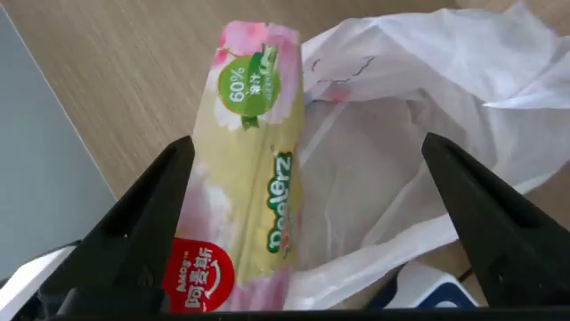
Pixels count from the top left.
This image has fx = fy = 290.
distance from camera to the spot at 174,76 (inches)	11.8
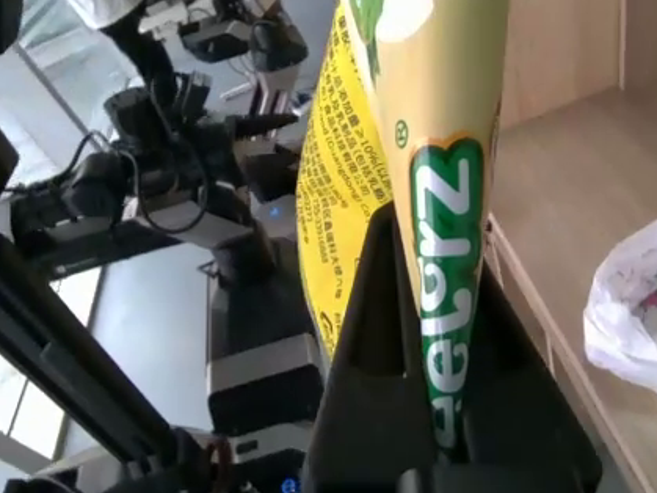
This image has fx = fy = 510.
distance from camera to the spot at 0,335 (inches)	14.8
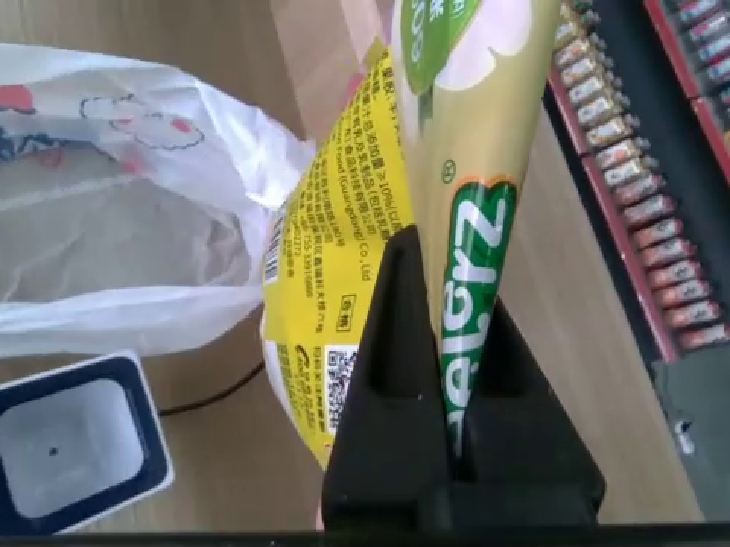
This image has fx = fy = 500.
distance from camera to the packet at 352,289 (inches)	5.9
